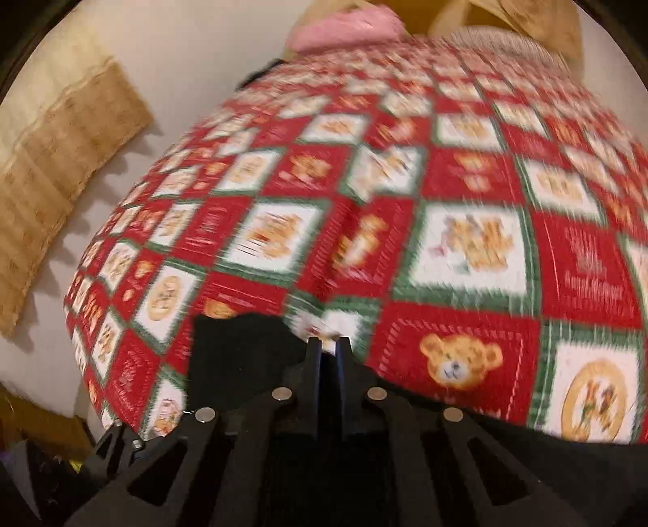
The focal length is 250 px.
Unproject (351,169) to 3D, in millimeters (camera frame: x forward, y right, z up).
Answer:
(232, 23, 110)

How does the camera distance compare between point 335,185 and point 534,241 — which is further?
point 335,185

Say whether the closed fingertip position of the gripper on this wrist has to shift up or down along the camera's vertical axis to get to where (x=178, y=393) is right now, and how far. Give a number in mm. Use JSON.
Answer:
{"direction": "down", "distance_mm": 55}

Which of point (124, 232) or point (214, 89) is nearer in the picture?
point (124, 232)

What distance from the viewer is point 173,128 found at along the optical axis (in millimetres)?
1266

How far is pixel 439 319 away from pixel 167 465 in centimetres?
14.2

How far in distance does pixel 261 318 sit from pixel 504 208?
7.66 inches

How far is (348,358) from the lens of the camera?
0.336 feet

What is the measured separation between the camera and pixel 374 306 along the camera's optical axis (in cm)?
14.9

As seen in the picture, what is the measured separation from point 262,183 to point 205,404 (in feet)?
0.75

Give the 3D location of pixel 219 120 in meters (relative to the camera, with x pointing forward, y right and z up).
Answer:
(0.545, -0.304, 0.445)

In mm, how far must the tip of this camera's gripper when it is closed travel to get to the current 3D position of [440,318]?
64

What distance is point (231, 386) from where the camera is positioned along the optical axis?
0.14 metres

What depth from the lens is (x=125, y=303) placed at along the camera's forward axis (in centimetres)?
23.8

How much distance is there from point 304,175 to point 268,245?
94 millimetres

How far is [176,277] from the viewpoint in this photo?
0.23m

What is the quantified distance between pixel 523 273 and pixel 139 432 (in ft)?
1.09

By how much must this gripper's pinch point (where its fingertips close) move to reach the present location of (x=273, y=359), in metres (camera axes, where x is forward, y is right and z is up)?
(0.015, -0.034, -0.011)

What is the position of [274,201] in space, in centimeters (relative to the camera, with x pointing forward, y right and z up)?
(23.7, -5.3, 7.8)

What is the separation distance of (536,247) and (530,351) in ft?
0.24

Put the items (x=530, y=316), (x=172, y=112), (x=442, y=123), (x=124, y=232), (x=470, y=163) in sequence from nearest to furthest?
1. (x=530, y=316)
2. (x=470, y=163)
3. (x=442, y=123)
4. (x=124, y=232)
5. (x=172, y=112)

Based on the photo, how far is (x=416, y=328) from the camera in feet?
0.44

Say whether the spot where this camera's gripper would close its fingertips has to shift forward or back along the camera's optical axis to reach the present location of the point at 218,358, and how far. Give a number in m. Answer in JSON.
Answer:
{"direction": "forward", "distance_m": 0.025}

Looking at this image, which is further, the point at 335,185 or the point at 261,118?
the point at 261,118

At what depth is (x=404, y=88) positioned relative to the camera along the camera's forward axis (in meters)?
0.34

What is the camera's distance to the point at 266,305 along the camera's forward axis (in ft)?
0.58

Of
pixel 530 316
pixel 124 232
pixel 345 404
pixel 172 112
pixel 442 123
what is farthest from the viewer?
pixel 172 112
